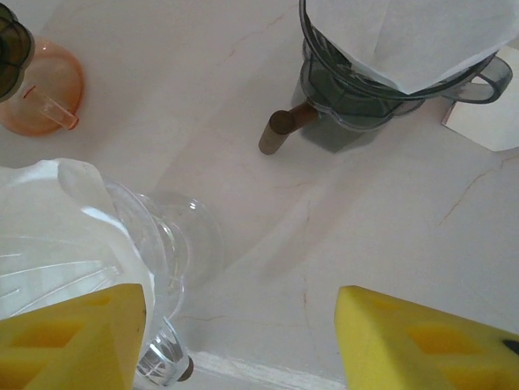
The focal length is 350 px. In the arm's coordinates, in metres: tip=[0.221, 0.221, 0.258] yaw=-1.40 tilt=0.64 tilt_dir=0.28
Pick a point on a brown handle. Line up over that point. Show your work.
Brown handle: pixel (283, 123)
Spot straight below the gripper: (259, 255)
Error right in the image ~ 0.020 m
Error up in the image ~ 0.101 m
Image right, in the arm's axes = (cos(yaw), sin(yaw)) = (cos(-1.40), sin(-1.40)) = (0.170, -0.985)
Image up, in the arm's axes = (-sin(yaw), cos(yaw)) = (0.985, 0.170)
Move = error right * image right + error up * image up = 0.020 * (0.170, -0.985) + 0.101 * (0.985, 0.170) = (0.103, -0.003) m
New position = tip + move = (0.221, 0.221) + (0.103, -0.003) = (0.324, 0.218) m
Length of the move = sqrt(0.103**2 + (-0.003)**2) = 0.103 m
Lined up before moving (within 0.02 m)? 0.103 >= 0.02, so no
